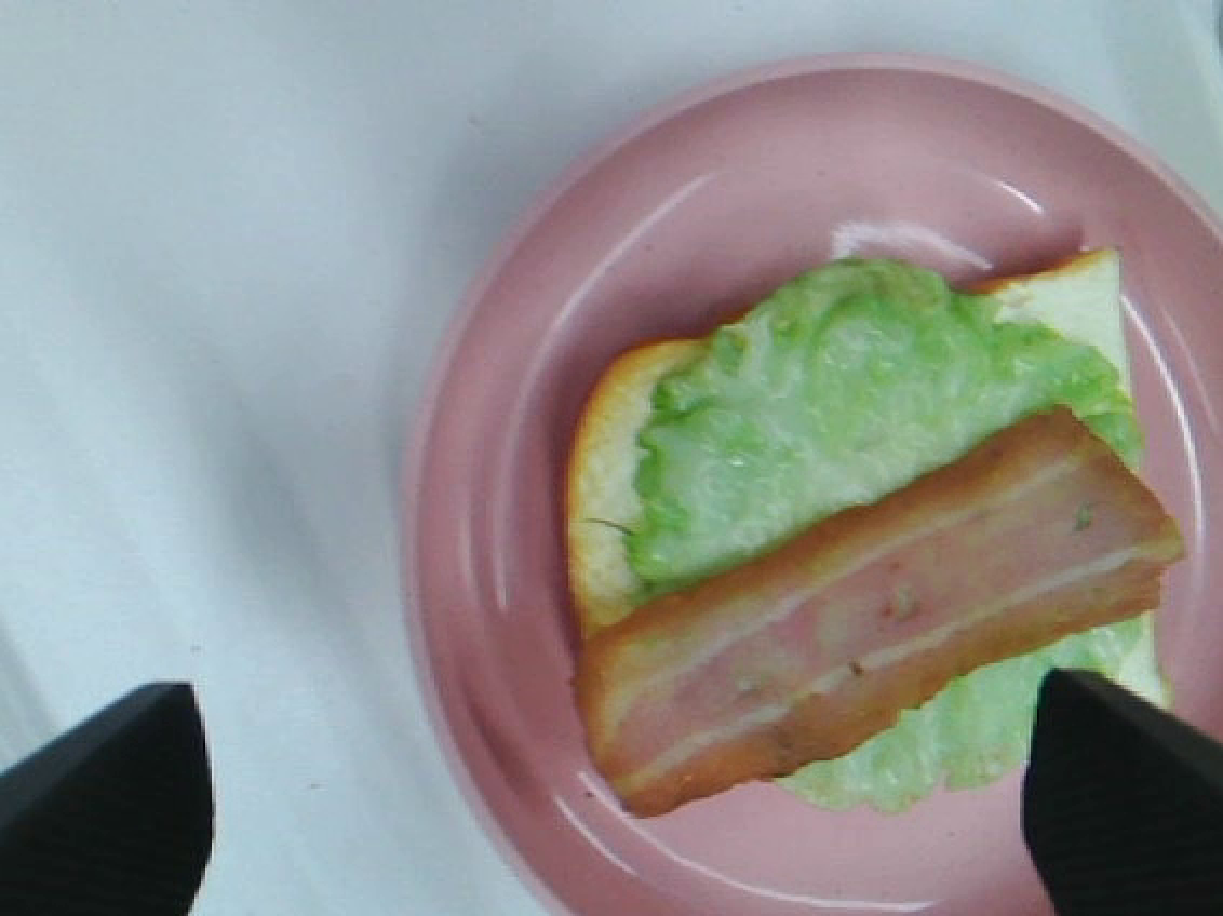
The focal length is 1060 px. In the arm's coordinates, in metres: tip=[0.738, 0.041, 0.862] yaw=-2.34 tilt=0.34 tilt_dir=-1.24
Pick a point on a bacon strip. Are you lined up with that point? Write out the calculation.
Bacon strip: at (759, 670)
Going straight down, the gripper lands at: (523, 577)
Offset right in the image: about 0.046 m
Offset up in the image: about -0.015 m
Image right, in the arm's axes = (cos(yaw), sin(yaw)) = (cos(-2.34), sin(-2.34)) = (-0.696, -0.718)
Image up, in the arm's axes = (-sin(yaw), cos(yaw)) = (0.718, -0.696)
Move = offset right * image right + offset up * image up = 0.046 * (-0.696, -0.718) + (-0.015) * (0.718, -0.696) = (-0.043, -0.023) m
Goal = tip + move = (0.738, 0.041) + (-0.043, -0.023) = (0.695, 0.018) m
Length of the move = sqrt((-0.043)^2 + (-0.023)^2) = 0.049 m
Lined up (within 0.02 m)? 0.049 >= 0.02, so no
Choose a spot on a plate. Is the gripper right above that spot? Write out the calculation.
Plate: at (774, 912)
Going straight down, the gripper lands at: (523, 577)
Offset right in the image: about 0.059 m
Offset up in the image: about -0.078 m
Image right, in the arm's axes = (cos(yaw), sin(yaw)) = (cos(-2.34), sin(-2.34)) = (-0.696, -0.718)
Image up, in the arm's axes = (-sin(yaw), cos(yaw)) = (0.718, -0.696)
Move = offset right * image right + offset up * image up = 0.059 * (-0.696, -0.718) + (-0.078) * (0.718, -0.696) = (-0.097, 0.012) m
Goal = tip + move = (0.738, 0.041) + (-0.097, 0.012) = (0.641, 0.053) m
Length of the move = sqrt((-0.097)^2 + 0.012^2) = 0.098 m
Lined up (within 0.02 m)? 0.098 >= 0.02, so no
